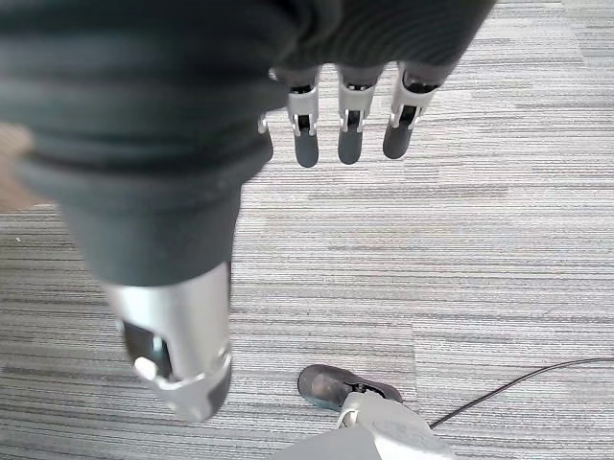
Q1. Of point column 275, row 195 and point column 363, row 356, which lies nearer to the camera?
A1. point column 363, row 356

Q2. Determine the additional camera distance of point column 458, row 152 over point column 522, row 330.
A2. 11.5 centimetres

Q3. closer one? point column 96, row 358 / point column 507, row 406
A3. point column 507, row 406

